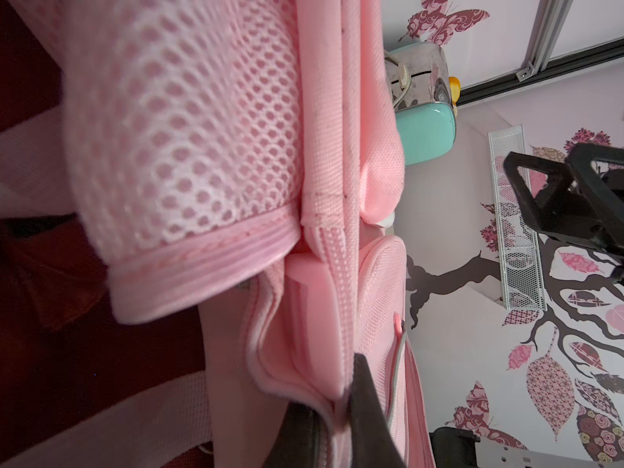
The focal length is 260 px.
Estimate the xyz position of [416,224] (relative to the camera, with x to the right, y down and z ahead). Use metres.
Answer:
(0.312, -0.029, 0.758)

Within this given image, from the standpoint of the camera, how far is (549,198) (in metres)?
0.24

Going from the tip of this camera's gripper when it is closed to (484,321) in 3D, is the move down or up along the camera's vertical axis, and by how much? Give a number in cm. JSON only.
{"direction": "down", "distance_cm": 16.1}

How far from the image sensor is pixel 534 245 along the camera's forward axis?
0.60 meters

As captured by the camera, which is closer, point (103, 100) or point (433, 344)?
point (103, 100)

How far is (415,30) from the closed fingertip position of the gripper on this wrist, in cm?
69.0

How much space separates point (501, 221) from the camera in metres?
0.64

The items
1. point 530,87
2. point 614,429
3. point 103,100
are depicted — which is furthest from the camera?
point 530,87

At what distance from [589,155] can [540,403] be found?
0.66 m

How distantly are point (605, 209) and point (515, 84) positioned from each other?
2.217 ft

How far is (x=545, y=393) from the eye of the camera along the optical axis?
56.9 cm

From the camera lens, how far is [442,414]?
66.9 cm

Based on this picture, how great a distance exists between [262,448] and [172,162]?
90 mm

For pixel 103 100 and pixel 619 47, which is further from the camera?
pixel 619 47

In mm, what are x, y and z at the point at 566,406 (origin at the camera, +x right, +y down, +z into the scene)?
(562, 356, 549)

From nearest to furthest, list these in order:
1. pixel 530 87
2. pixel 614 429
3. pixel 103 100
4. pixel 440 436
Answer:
pixel 103 100, pixel 440 436, pixel 614 429, pixel 530 87

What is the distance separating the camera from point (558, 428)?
552 millimetres

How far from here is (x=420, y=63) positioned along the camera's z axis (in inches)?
20.45

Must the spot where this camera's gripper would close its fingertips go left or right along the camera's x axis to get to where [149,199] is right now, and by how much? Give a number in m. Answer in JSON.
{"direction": "left", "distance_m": 0.030}

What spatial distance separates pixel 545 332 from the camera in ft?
1.90

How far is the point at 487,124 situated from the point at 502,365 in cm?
59.2

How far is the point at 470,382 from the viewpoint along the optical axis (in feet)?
2.11

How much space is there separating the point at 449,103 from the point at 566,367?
604mm

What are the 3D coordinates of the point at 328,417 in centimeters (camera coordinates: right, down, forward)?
(0.4, 4.2, 6.5)

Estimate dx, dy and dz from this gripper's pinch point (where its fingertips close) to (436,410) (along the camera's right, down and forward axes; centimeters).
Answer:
(32.3, 38.5, 57.9)

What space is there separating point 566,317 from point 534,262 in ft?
0.42

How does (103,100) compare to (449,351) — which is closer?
(103,100)
